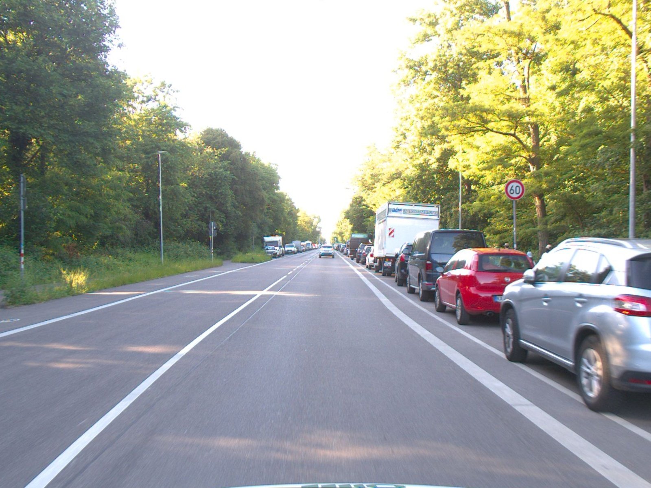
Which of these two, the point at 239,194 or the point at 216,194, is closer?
the point at 216,194

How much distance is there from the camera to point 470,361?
8947 millimetres

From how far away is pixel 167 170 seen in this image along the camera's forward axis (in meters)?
56.3

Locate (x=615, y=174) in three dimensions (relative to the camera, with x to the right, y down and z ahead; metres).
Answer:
(11.94, -2.72, 27.15)

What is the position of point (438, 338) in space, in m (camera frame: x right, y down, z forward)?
(1.91, 1.52, 11.12)

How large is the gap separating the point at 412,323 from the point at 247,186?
223ft

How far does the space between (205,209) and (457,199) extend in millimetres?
36817

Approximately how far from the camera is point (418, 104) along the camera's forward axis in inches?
1821

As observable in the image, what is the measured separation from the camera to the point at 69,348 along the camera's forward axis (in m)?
9.90

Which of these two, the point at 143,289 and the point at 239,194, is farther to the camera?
the point at 239,194

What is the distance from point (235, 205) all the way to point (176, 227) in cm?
1640

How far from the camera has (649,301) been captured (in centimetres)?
592

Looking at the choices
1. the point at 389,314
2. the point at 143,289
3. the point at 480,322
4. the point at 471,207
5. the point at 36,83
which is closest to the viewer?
the point at 480,322

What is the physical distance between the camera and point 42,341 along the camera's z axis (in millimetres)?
10739

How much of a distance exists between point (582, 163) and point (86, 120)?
73.2ft

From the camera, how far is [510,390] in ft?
23.6

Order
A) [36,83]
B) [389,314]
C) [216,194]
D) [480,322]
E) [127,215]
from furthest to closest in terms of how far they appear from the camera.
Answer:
[216,194]
[127,215]
[36,83]
[389,314]
[480,322]

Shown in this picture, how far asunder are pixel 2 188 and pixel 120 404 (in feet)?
101

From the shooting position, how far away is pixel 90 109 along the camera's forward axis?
102 ft

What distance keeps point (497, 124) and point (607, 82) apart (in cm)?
1404

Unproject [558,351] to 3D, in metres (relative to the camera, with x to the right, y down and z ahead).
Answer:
(2.65, 1.17, 7.50)

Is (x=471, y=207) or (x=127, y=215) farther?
(x=127, y=215)

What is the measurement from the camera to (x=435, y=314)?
1499 cm
